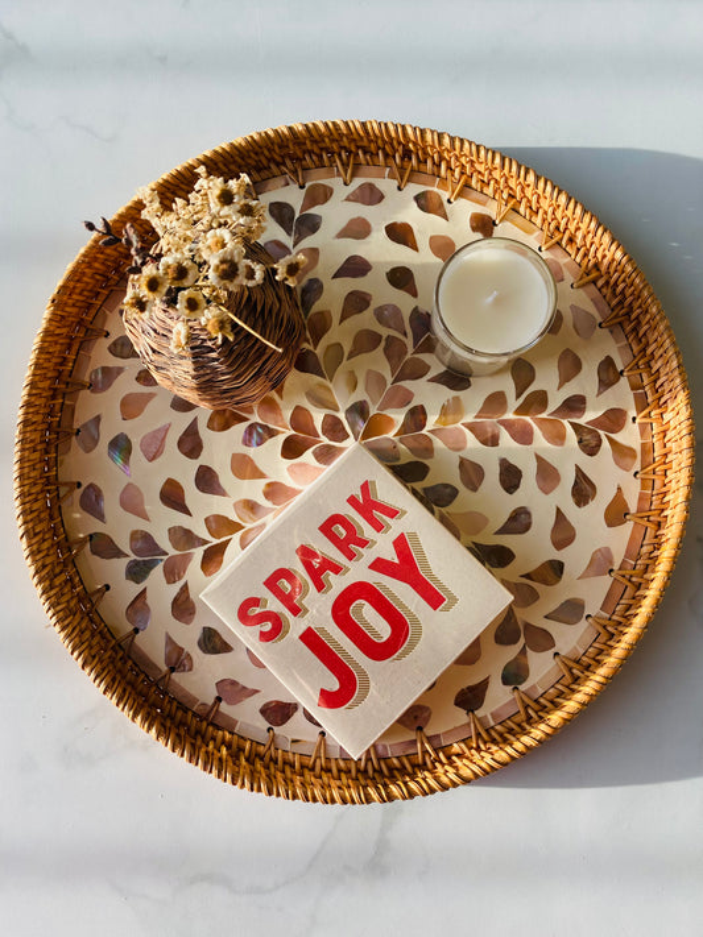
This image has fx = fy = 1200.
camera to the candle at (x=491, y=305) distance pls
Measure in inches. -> 27.1 inches.
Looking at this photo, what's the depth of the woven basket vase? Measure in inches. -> 24.0 inches.
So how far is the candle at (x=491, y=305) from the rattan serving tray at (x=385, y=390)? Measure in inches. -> 3.1 inches.
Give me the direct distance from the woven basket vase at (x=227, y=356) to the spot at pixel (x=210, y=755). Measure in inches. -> 9.2 inches.
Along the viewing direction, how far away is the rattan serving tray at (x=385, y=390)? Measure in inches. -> 28.0 inches.
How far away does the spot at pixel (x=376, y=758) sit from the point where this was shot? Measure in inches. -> 27.2 inches.
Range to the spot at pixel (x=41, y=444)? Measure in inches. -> 27.8 inches.
